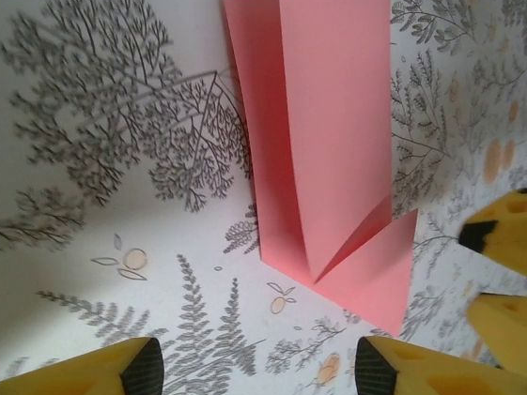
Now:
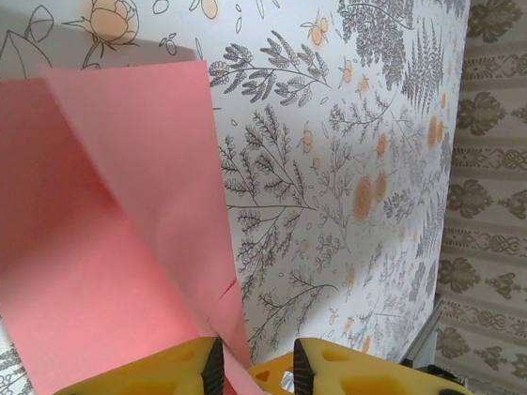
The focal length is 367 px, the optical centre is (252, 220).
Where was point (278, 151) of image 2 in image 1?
[431, 94]
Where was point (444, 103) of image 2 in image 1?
out of view
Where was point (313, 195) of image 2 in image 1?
[452, 144]
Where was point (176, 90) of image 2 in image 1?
[371, 20]
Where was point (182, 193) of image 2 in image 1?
[366, 110]
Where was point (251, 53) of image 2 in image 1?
out of view
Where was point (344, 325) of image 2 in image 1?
[464, 286]
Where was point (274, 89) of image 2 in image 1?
[434, 35]
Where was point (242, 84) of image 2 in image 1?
[412, 26]
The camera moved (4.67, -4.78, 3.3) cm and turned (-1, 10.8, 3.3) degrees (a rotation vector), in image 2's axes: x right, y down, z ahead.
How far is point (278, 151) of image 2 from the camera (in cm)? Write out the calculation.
In image 1: (431, 94)
Lens distortion: small
With the camera's turn undone = (431, 94) rotated by (1, -10.8, -3.3) degrees = (346, 88)
Parallax in x = 346 − 278 = 68 px
Pixels from centre = 346 − 252 = 94 px
Depth = (focal length × move right − pixels from centre × move ahead) ÷ parallax = (367 × 4.67 − 94 × 3.3) ÷ 68 = (1713.89 − 310.2) ÷ 68 = 1403.69 ÷ 68 = 20.6 cm
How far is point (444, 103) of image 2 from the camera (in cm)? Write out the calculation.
In image 1: out of view, so can't triangulate
Depth ≈ 48.4 cm
